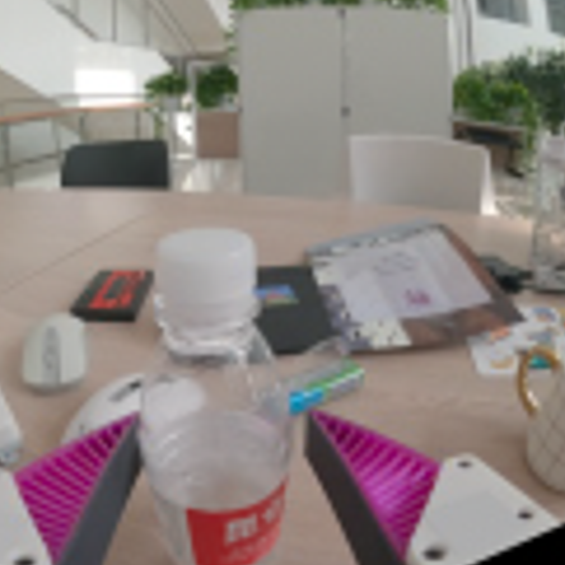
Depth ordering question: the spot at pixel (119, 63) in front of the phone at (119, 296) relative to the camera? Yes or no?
No
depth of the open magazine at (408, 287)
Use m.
Approx. 0.437 meters
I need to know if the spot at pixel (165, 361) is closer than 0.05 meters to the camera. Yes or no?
No
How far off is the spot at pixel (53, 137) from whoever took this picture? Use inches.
Approx. 141.4 inches
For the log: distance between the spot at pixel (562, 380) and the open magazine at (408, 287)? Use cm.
Approx. 23.8 centimeters
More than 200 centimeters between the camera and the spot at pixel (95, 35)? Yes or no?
Yes
